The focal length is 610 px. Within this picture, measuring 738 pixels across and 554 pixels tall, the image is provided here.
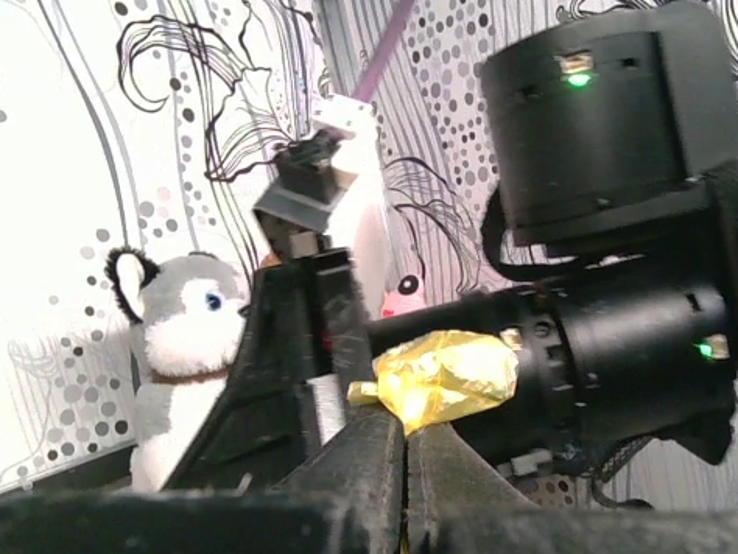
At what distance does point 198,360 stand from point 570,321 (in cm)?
38.3

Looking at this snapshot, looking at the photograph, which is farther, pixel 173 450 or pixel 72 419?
pixel 72 419

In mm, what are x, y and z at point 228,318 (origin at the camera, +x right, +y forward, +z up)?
(-117, 514, -35)

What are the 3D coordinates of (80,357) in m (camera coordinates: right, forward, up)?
(-0.301, 0.648, -0.085)

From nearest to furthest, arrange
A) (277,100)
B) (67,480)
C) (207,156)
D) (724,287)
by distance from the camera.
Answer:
(724,287) → (67,480) → (207,156) → (277,100)

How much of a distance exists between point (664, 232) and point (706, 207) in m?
0.015

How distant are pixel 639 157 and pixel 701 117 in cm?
2.2

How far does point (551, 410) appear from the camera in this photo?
18.2 cm

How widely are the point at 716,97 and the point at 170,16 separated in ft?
2.354

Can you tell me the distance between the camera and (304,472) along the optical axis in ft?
0.285

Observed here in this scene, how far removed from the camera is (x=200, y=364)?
0.507 m

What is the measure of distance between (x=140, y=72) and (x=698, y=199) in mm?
688

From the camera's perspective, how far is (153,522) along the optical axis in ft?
0.111

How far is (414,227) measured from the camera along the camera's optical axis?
34.99 inches

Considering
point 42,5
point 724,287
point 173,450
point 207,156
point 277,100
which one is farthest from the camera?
point 277,100

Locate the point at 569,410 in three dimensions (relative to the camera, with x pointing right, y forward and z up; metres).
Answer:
(0.063, 0.183, -0.042)

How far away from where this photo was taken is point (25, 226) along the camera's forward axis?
2.074 feet

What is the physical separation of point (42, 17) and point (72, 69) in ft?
0.174

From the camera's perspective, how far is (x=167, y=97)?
0.745 metres

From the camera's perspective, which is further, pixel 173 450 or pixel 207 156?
pixel 207 156

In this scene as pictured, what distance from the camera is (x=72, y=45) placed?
68.2 centimetres

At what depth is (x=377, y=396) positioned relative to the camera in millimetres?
118

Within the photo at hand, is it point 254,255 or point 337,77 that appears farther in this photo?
point 337,77
